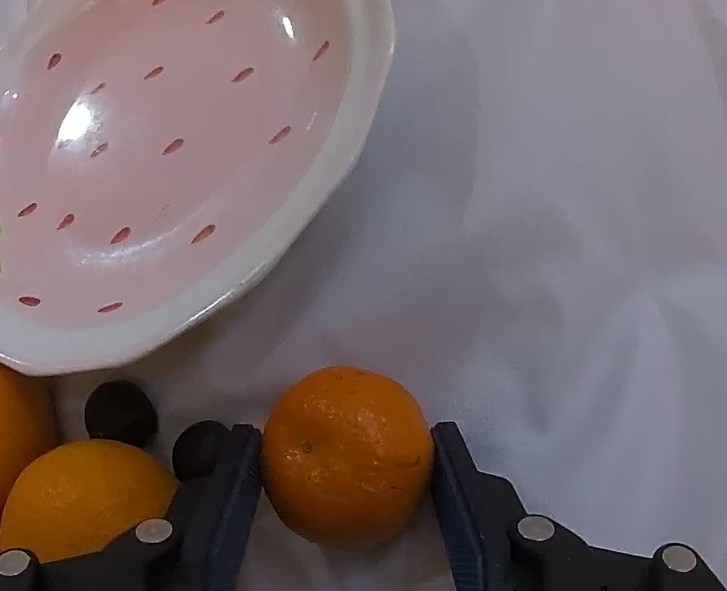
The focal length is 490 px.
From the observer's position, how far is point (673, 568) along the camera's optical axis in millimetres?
62

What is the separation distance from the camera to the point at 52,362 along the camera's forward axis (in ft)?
0.39

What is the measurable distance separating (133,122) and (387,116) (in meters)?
0.10

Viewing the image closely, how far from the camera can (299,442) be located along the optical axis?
0.340ft

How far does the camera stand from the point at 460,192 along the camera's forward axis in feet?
0.43

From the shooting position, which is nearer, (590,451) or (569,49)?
(590,451)

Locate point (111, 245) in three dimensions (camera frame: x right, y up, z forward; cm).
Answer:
(-8.9, 1.9, 15.9)

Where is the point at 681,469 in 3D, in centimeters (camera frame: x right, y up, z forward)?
(8.3, -4.4, 10.2)

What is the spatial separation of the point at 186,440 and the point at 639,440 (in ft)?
0.41

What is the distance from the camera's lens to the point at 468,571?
7.5 centimetres

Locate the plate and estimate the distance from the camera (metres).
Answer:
[357, 101], 0.129 metres

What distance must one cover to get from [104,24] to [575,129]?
206 millimetres

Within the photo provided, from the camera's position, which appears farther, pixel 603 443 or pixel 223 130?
pixel 223 130

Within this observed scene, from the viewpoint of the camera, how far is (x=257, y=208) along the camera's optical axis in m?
0.14

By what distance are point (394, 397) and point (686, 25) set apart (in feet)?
0.54

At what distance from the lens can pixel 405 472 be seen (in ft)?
0.33

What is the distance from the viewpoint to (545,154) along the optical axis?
0.13 metres

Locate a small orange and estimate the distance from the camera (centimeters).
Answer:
(347,457), 10.0 centimeters

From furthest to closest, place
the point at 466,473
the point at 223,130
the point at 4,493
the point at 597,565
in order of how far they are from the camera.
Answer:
the point at 223,130, the point at 4,493, the point at 466,473, the point at 597,565
